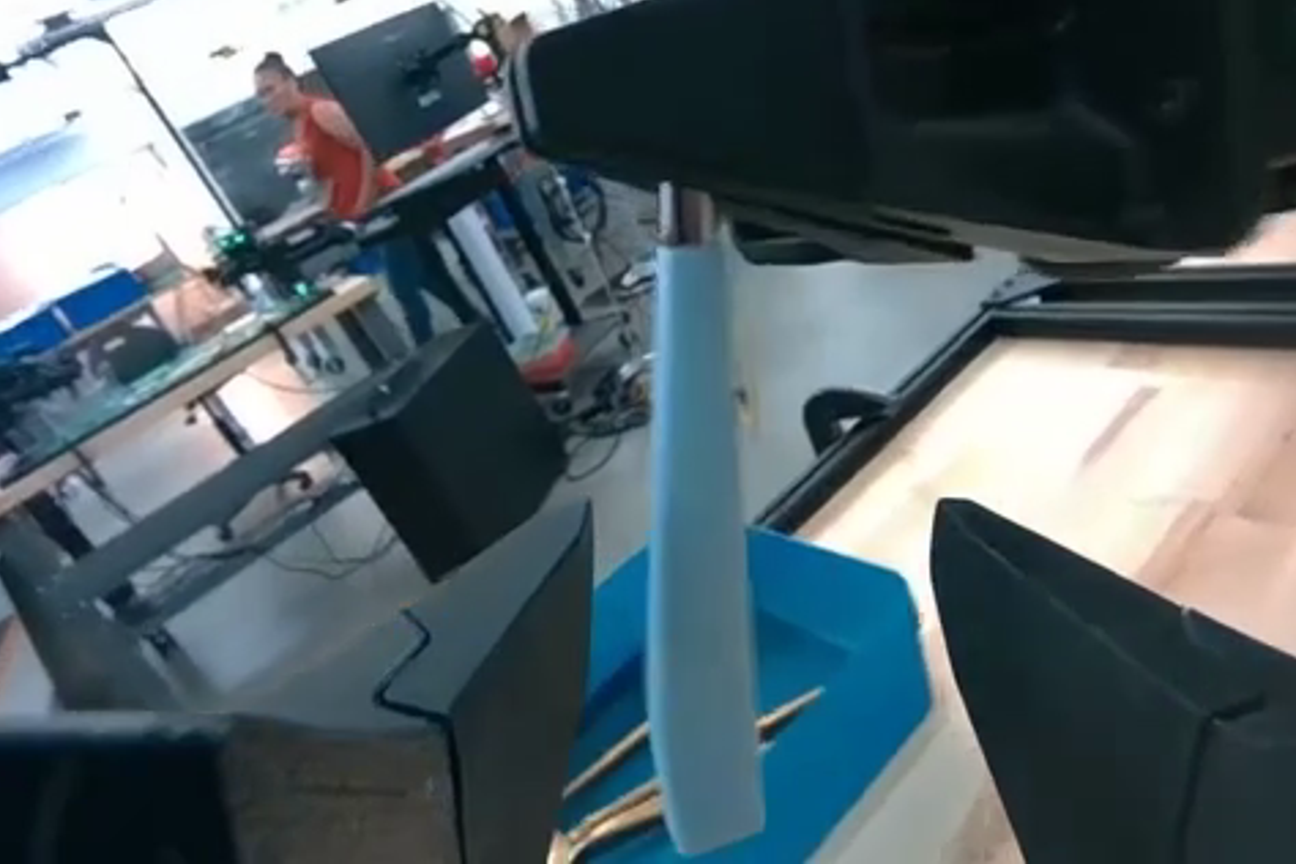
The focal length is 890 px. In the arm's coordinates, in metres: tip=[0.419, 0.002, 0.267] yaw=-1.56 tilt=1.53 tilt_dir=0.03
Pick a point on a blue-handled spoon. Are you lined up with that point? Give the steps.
Blue-handled spoon: pixel (698, 537)
Going straight down, the gripper lands at: (767, 534)
Error right in the image ≈ -0.009 m
Error up in the image ≈ 0.002 m
Image right, in the arm's axes = (cos(yaw), sin(yaw)) = (cos(-1.56), sin(-1.56)) = (0.011, -1.000)
Image up, in the arm's axes = (-sin(yaw), cos(yaw)) = (1.000, 0.011)
Move = error right * image right + error up * image up = -0.009 * (0.011, -1.000) + 0.002 * (1.000, 0.011) = (0.002, 0.009) m
Target = tip + move = (0.419, 0.002) + (0.002, 0.009) = (0.421, 0.011) m
Length of the move = sqrt(0.002^2 + 0.009^2) = 0.009 m
Lined up (within 0.02 m)? 0.009 < 0.02, so yes
